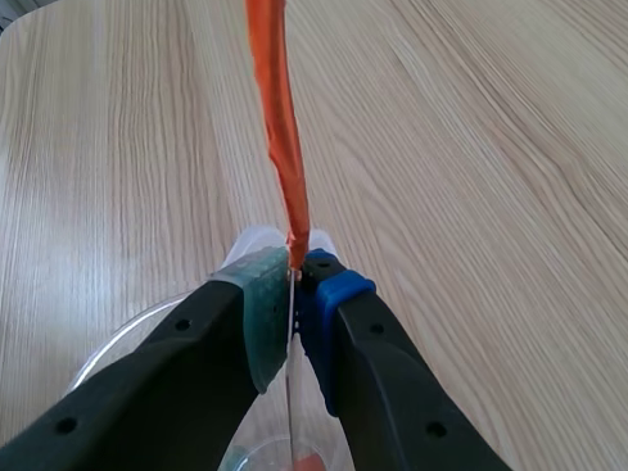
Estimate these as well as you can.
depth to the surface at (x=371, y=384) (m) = 0.076
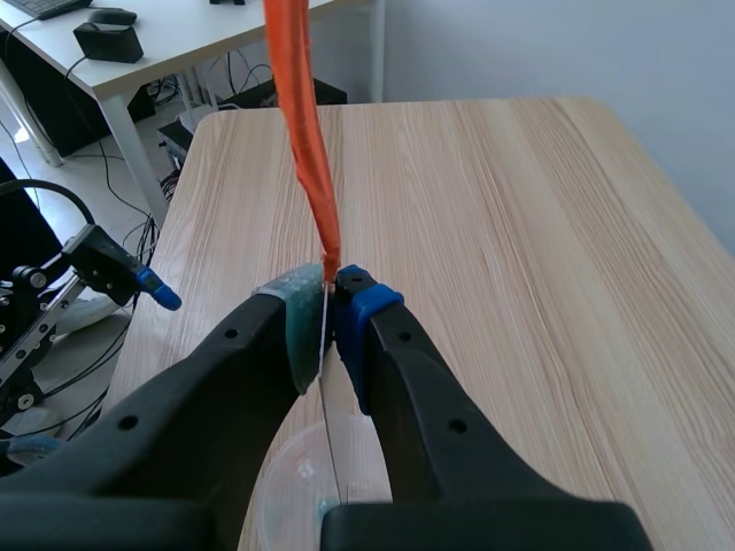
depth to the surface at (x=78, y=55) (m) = 0.802
